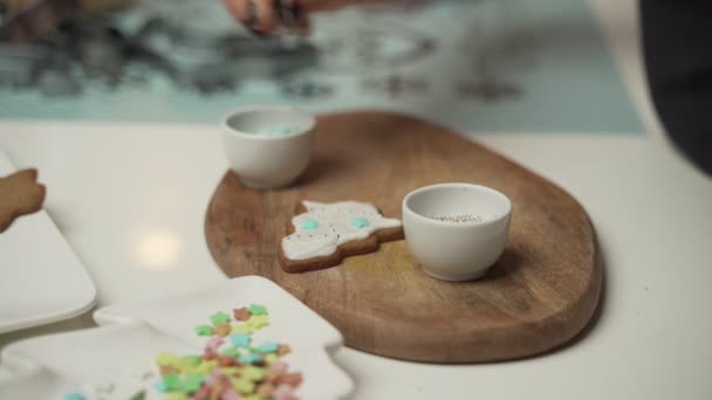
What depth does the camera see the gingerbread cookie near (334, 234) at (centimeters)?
84.5
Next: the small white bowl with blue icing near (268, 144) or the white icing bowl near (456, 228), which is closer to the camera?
white icing bowl
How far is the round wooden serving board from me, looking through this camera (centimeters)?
81.1
